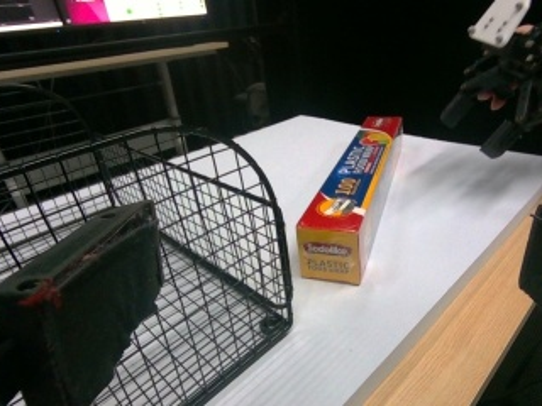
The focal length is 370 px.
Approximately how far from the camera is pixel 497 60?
1.299ft

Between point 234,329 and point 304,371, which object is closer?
point 304,371

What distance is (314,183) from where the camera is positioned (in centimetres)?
48.8

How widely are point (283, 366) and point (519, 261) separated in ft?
0.807

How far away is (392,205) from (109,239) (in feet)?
1.241

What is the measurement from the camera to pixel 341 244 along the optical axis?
11.28 inches

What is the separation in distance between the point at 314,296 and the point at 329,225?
0.196ft

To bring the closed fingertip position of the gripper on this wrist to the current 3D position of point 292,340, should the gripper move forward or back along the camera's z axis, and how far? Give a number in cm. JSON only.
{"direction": "forward", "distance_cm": 14.8}

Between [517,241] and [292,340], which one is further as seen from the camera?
[517,241]

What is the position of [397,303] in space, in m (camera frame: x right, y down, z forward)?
(0.098, 0.078, 0.277)

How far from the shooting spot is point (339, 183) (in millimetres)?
357

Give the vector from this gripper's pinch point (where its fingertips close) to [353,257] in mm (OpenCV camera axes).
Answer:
(45, 36, 176)

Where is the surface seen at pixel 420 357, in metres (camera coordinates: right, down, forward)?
(0.108, 0.111, 0.253)

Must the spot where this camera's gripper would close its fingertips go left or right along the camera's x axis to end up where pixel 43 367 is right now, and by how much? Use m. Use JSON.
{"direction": "left", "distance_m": 0.056}

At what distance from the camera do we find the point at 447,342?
0.261m

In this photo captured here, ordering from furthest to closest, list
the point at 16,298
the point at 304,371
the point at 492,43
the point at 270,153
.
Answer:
the point at 270,153
the point at 492,43
the point at 304,371
the point at 16,298

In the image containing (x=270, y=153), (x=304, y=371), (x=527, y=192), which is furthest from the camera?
(x=270, y=153)

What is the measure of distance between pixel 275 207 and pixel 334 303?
0.363 feet

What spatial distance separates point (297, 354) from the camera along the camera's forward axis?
249mm

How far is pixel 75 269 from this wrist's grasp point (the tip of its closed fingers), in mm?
71

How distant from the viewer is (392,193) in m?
0.437

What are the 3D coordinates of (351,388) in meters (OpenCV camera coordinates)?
(0.049, 0.114, 0.220)

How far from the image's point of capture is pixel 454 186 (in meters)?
0.432

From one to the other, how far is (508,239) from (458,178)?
0.397 ft

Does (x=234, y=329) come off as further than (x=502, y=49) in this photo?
No

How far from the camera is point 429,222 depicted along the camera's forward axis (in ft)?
1.218

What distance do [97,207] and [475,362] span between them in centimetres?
45.8
